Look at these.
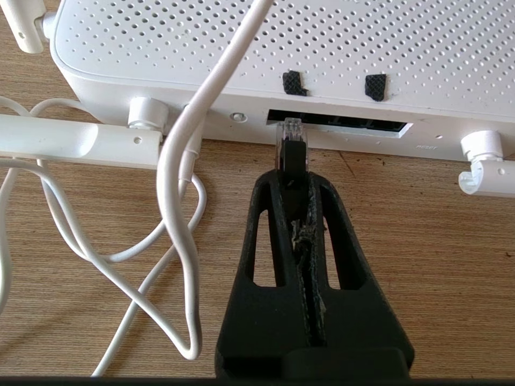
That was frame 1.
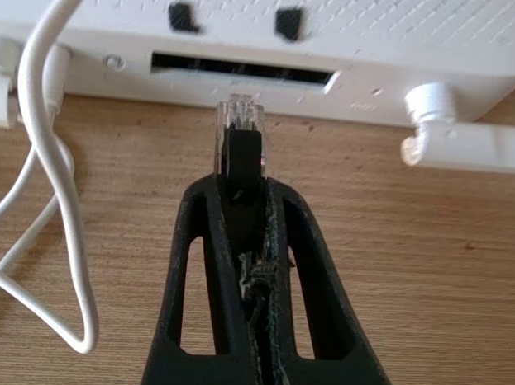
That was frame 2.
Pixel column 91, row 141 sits 178 millimetres from the camera.
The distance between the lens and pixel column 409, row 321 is 176 millimetres.
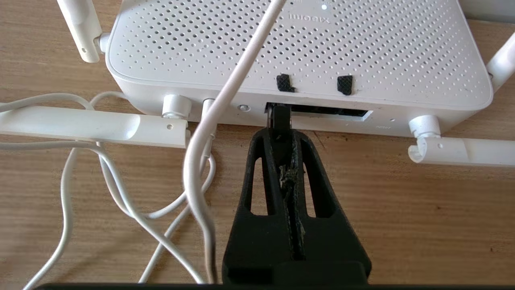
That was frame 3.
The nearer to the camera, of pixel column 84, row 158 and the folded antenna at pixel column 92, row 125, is the folded antenna at pixel column 92, row 125.
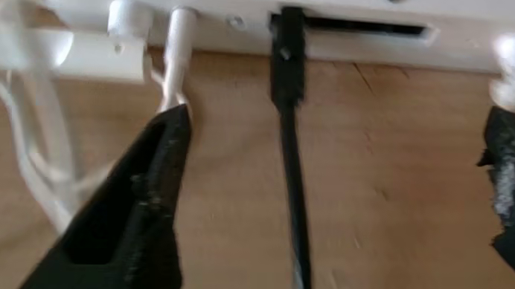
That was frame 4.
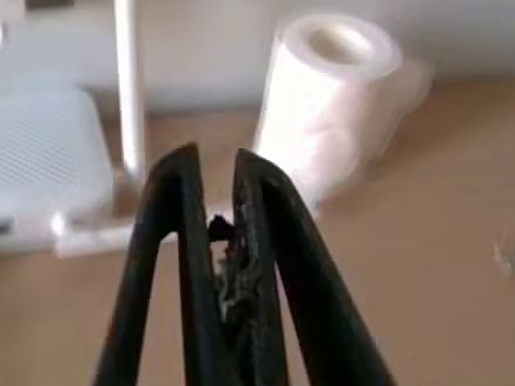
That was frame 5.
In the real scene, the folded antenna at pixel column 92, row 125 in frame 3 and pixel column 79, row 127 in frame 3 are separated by 6 millimetres, point to point.
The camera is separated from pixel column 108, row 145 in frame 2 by 179 millimetres.
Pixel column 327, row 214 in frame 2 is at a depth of 186 millimetres.
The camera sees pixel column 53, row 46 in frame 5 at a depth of 513 millimetres.
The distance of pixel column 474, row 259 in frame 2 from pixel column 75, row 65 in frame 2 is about 147 millimetres.
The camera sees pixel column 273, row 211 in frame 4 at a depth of 169 millimetres.
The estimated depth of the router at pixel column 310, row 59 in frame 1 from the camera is 137 millimetres.
